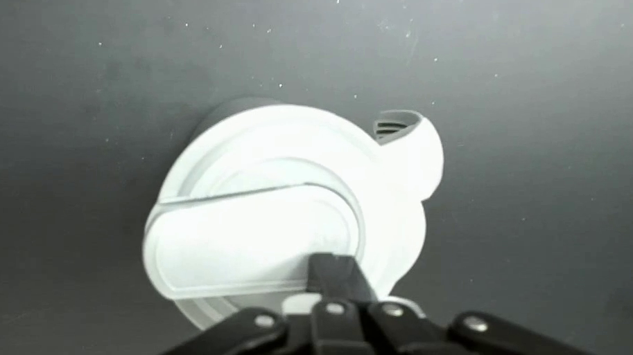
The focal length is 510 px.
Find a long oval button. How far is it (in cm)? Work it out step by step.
Location: (241, 239)
Edges: (142, 249), (358, 233)
Size in pixels = √((358 - 142)² + (249 - 233)²) = 217 px
True size ≈ 7.3 cm
Depth = focal length × true size / size in pixels = 510 × 7.3 / 217 = 17.2 cm
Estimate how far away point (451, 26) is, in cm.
37.6
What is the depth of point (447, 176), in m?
0.406
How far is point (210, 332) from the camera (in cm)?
11.5
